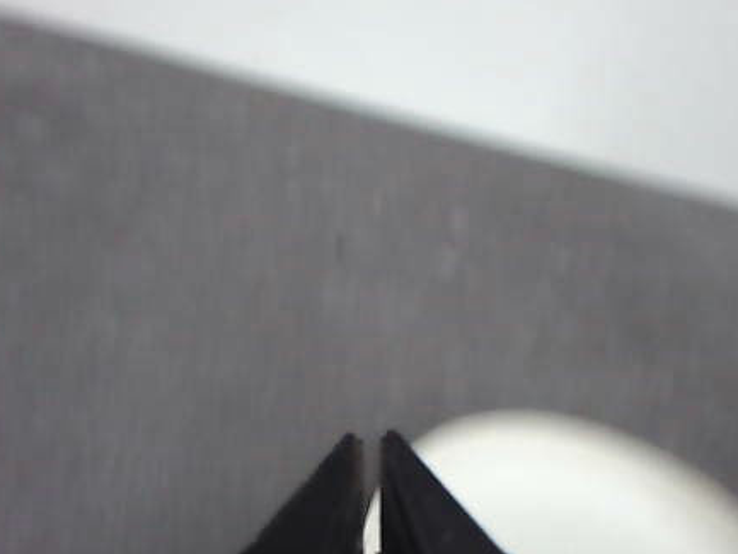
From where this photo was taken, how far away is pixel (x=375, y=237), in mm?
Roughly 536 mm.
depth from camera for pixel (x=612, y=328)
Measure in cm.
Somewhere near 51.9 cm.
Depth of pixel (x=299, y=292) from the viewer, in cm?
Roughly 44.9 cm.
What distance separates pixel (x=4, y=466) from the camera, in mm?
The camera is 293 mm from pixel (x=4, y=466).
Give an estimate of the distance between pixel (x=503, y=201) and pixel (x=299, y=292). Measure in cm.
Roughly 27.2 cm.
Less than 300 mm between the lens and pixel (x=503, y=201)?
no
